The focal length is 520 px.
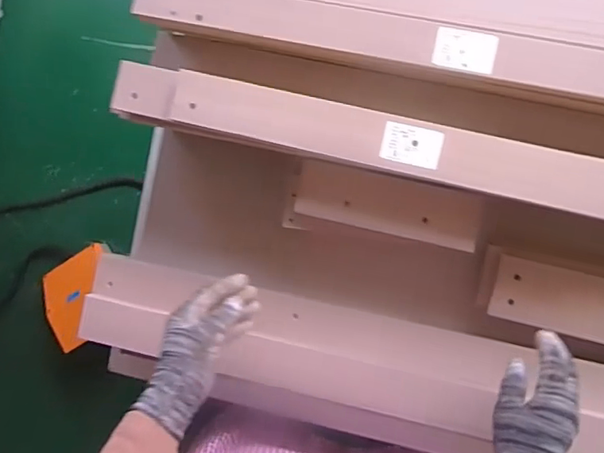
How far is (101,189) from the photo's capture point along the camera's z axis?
1.526 meters

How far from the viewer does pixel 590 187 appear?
54.2cm

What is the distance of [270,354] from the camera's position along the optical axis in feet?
2.118

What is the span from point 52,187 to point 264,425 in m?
0.992

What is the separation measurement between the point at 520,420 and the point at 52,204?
139.0cm

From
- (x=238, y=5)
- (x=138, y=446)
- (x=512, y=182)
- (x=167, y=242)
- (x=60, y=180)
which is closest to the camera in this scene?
(x=138, y=446)

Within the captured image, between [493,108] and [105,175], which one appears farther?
[105,175]

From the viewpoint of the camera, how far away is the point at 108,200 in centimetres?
153.4

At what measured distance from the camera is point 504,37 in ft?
2.056

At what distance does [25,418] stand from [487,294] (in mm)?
1690

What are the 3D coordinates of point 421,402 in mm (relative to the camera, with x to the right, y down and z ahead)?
(150, 220, 647)

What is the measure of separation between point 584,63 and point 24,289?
1.506 meters

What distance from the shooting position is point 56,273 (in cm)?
141.6

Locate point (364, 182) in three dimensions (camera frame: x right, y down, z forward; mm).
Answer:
(74, -52, 619)

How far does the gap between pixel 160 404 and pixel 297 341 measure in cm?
20.9

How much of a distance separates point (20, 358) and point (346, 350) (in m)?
1.428

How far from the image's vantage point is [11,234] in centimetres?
152.2

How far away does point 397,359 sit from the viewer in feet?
2.200

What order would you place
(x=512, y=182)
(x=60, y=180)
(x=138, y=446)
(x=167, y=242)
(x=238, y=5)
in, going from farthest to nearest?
(x=60, y=180), (x=167, y=242), (x=238, y=5), (x=512, y=182), (x=138, y=446)

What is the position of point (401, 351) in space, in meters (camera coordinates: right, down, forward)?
(0.130, 0.163, 0.677)

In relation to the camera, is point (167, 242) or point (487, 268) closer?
point (487, 268)

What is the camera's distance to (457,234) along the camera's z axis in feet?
1.995

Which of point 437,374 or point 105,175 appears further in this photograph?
point 105,175
